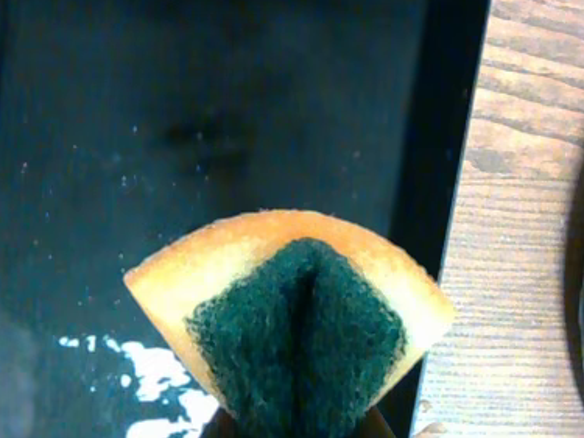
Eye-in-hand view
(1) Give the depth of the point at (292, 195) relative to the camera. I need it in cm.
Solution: 22.1 centimetres.
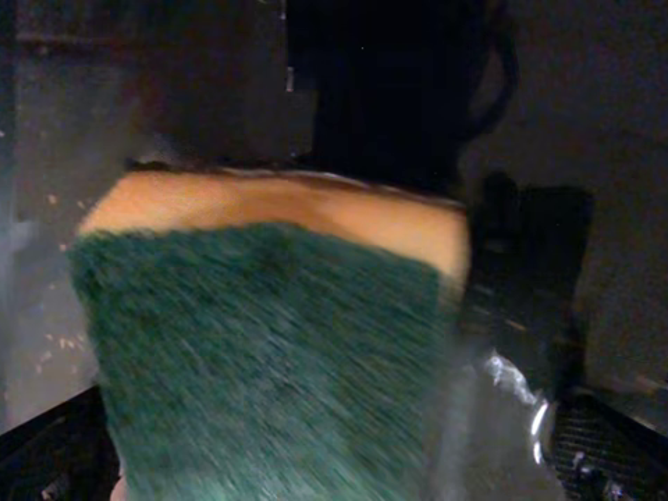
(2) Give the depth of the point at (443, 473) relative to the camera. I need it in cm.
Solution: 10.7 centimetres.
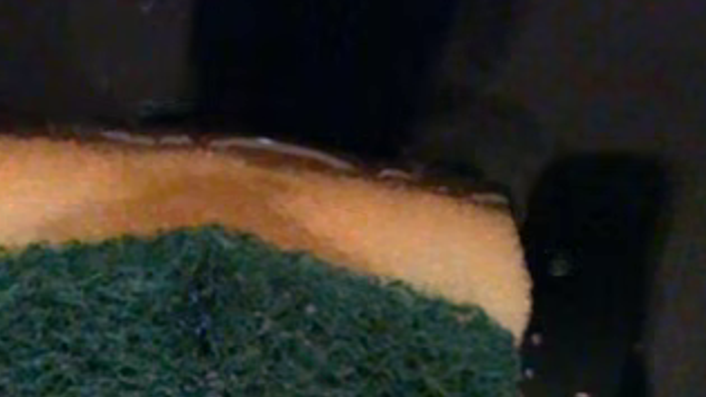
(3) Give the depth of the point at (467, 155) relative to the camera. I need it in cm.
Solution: 7.8 centimetres.
